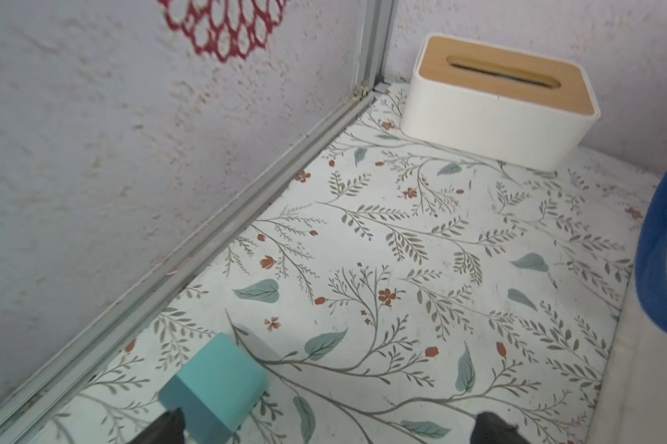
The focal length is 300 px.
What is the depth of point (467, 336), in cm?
21.9
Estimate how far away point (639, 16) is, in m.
0.297
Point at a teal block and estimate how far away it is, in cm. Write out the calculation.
Location: (216, 392)
Opposite edges: (187, 363), (244, 420)
Size in the image = √((244 − 187)² + (420 − 363)²) = 81 px
Real size ≈ 4.3 cm
Distance from the camera = focal length × real size / size in the image = 300 × 4.3 / 81 = 15.9 cm
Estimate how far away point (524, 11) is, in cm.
33.9
